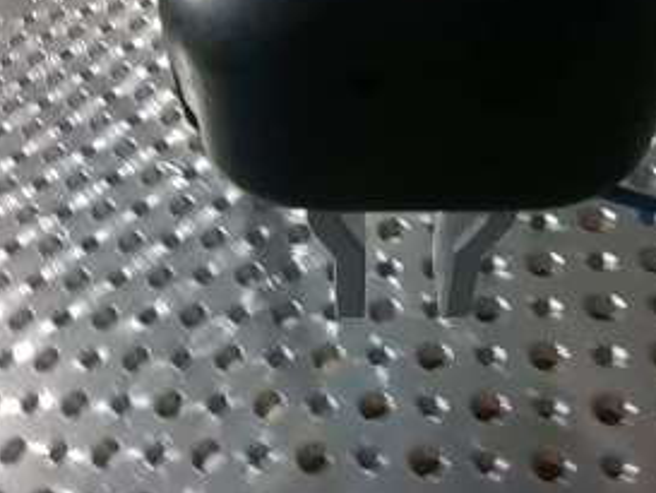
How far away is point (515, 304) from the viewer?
19.2 cm

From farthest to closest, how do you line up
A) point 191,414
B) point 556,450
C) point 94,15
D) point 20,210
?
point 94,15 → point 20,210 → point 191,414 → point 556,450

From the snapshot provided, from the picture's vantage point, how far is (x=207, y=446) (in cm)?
18.8

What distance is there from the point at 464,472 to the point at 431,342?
1.41 inches

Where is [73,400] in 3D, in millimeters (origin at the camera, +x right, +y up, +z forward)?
(-72, -43, 207)

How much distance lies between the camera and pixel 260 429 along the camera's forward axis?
188mm

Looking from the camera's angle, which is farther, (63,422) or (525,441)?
(63,422)

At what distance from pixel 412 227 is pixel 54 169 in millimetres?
135

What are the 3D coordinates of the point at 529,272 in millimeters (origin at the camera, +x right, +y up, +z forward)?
(55, -7, 197)

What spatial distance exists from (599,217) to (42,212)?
0.181 meters

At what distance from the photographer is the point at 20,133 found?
283 millimetres

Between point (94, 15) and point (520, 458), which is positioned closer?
point (520, 458)

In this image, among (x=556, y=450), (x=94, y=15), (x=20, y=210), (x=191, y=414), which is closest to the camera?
(x=556, y=450)

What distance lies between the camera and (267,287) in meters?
0.214

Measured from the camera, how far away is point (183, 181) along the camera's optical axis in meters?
0.248

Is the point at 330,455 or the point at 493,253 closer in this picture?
the point at 330,455

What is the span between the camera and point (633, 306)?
184mm

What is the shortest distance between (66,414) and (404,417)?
0.095m

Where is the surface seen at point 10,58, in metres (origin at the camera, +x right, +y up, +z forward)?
(-0.134, 0.079, 0.317)

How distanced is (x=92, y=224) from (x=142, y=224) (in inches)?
0.73

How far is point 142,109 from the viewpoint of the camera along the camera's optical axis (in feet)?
0.902

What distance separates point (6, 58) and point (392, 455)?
244 millimetres

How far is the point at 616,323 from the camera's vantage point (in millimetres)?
182
